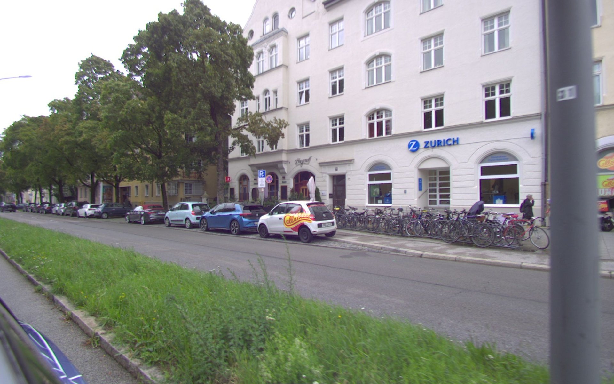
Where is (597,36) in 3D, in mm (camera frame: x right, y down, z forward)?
(1291, -657, 1394)

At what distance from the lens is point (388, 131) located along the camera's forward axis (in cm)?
2142

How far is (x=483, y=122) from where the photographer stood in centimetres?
1717

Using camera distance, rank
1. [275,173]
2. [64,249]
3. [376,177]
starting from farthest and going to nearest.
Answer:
[275,173] → [376,177] → [64,249]

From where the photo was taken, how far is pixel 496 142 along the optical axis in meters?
16.6

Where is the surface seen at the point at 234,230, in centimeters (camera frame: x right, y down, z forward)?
(-320, 183, 1513)

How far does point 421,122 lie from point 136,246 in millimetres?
16586

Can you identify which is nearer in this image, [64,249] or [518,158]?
[64,249]

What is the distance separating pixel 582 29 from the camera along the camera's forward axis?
4.78ft

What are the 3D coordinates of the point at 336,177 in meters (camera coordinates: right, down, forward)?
(2.56, -0.99, 24.00)

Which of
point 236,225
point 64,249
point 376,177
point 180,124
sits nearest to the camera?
point 64,249

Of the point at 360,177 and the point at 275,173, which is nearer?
the point at 360,177

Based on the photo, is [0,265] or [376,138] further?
[376,138]

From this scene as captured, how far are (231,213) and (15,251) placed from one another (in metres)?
8.68

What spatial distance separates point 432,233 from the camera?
11374mm

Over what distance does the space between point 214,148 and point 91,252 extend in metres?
16.6

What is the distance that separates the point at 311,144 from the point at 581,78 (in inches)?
936

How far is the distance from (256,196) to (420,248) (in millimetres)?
20805

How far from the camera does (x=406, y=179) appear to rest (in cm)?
1980

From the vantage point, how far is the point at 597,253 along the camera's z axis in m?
8.62

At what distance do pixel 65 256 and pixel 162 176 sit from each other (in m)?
19.8

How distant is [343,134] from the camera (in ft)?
90.2

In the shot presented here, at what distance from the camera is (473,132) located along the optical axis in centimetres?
1735
